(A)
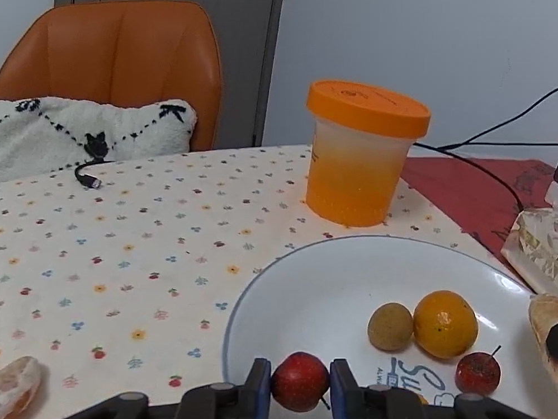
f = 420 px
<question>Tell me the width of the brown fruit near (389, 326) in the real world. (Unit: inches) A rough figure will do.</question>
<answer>About 1 in.</answer>
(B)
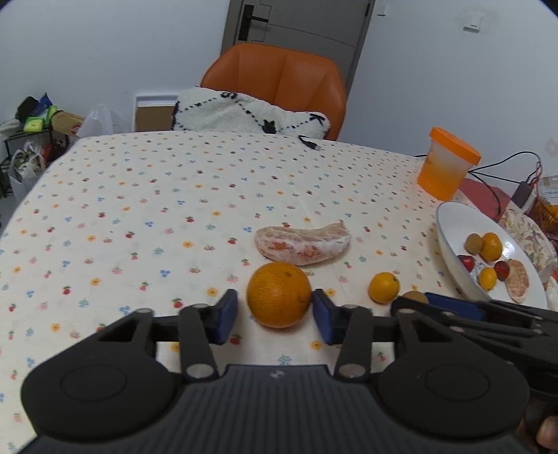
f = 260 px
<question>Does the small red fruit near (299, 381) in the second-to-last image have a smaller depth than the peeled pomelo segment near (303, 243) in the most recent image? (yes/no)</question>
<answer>Yes.</answer>
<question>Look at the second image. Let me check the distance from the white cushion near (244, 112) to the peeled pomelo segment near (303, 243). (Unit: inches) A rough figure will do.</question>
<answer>About 24 in.</answer>
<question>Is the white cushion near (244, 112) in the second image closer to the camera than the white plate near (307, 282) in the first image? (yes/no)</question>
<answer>No.</answer>
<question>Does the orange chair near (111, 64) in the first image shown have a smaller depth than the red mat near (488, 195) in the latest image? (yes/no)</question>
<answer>No.</answer>
